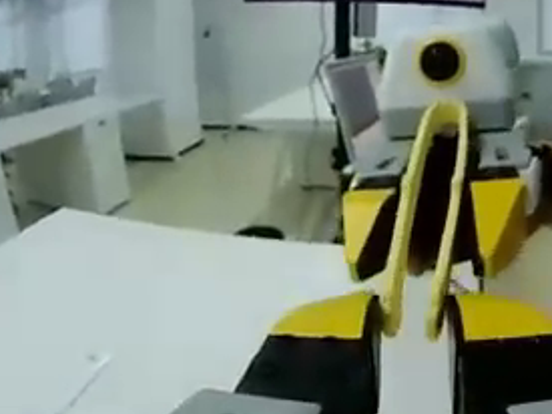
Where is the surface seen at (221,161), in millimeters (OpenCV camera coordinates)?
(-563, -442, 4359)

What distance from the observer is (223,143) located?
5.038 m

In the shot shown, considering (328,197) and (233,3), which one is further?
(233,3)

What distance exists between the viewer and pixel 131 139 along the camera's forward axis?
4.513 metres

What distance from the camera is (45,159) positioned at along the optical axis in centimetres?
317.7

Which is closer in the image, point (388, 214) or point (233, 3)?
point (388, 214)

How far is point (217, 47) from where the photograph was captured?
4.989 meters

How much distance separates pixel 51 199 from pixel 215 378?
10.882 ft

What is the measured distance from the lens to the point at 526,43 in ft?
12.145

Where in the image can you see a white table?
(35, 340)

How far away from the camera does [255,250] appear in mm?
976

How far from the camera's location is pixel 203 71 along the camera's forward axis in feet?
16.894

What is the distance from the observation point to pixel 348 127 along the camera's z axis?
954 millimetres

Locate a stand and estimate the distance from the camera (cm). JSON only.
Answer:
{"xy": [344, 29], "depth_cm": 99.7}

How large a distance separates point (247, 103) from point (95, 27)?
8.116ft

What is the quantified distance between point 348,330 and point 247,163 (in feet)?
13.584

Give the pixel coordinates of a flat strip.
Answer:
(57,410)

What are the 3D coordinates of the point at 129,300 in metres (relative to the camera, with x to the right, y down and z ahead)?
(-0.304, 0.195, 0.816)

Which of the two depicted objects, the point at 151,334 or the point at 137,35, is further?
the point at 137,35

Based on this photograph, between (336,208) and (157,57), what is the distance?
2.547 m
